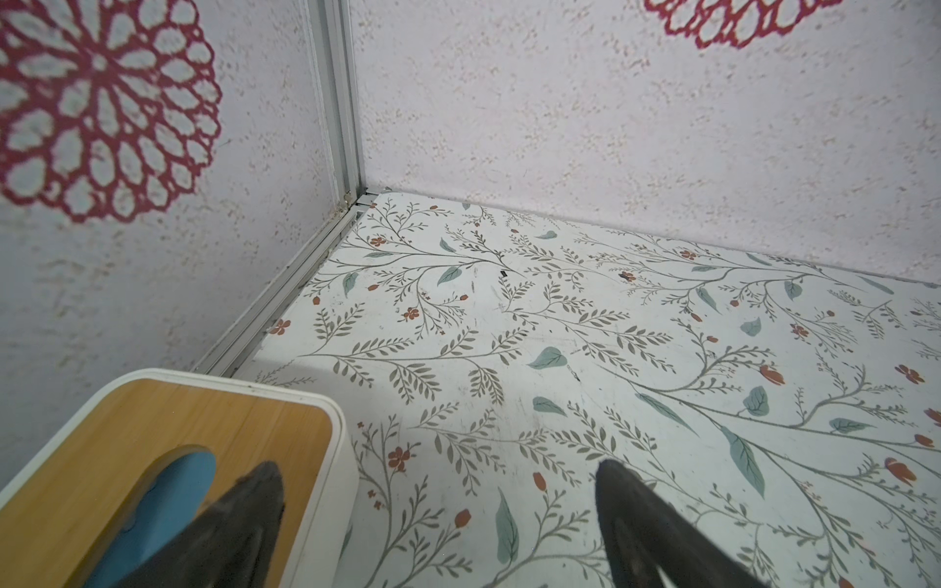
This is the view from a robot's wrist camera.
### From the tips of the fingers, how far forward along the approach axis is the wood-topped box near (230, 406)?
Estimated 57 mm.

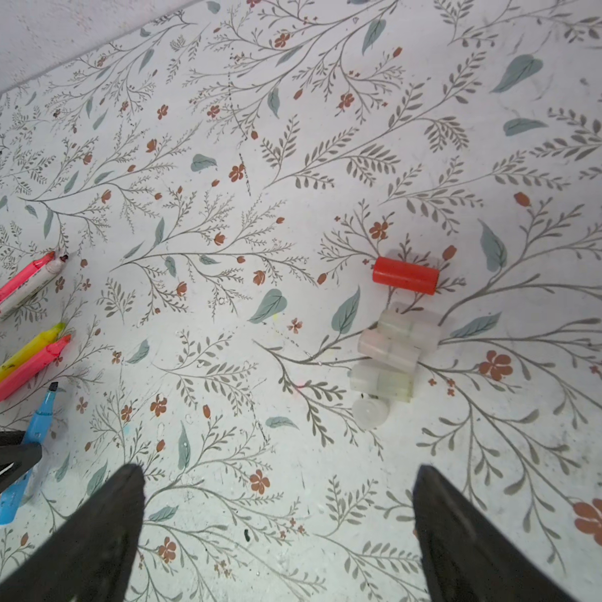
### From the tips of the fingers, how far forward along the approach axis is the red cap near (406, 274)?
Estimated 130 mm.

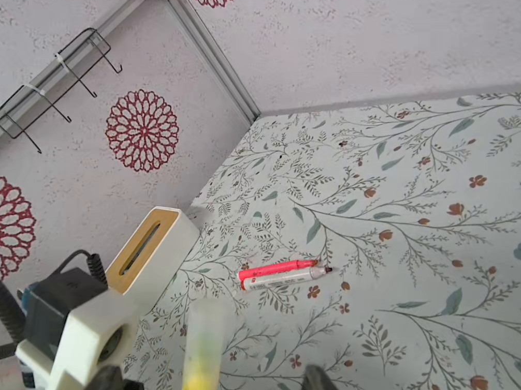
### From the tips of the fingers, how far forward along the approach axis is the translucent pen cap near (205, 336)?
Estimated 36 mm.

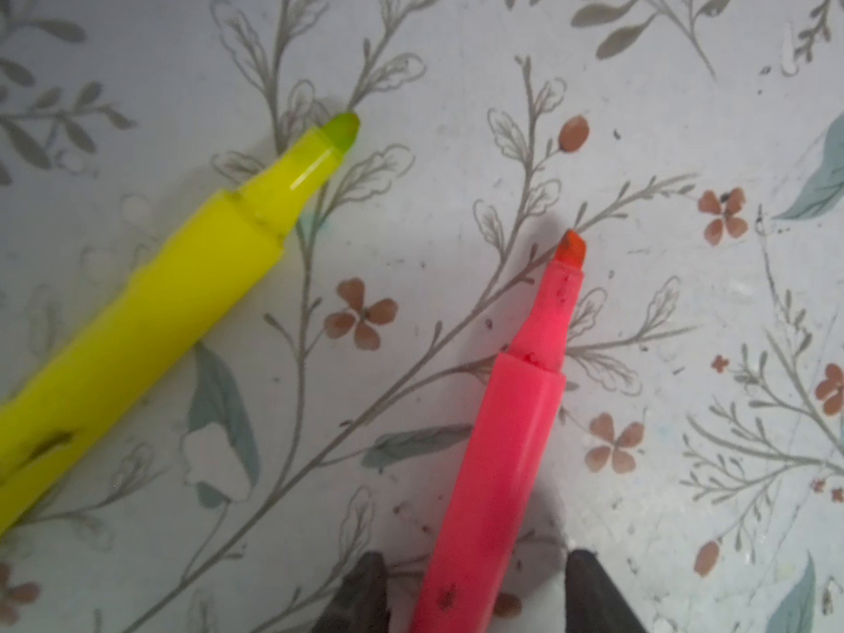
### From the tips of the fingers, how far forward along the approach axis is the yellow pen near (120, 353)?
Estimated 6 mm.

